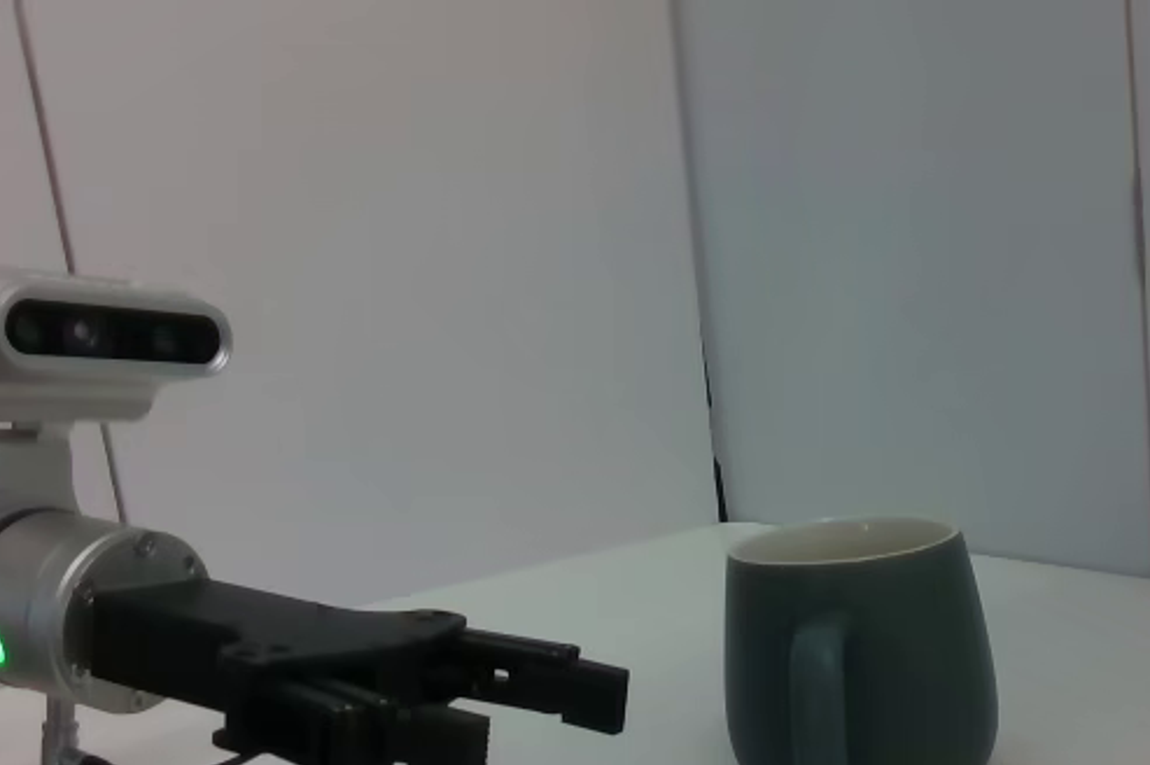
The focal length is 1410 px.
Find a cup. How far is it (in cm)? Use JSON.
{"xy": [859, 668], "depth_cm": 45.8}
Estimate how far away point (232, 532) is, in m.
0.875
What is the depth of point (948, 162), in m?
0.802
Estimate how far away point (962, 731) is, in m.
0.471
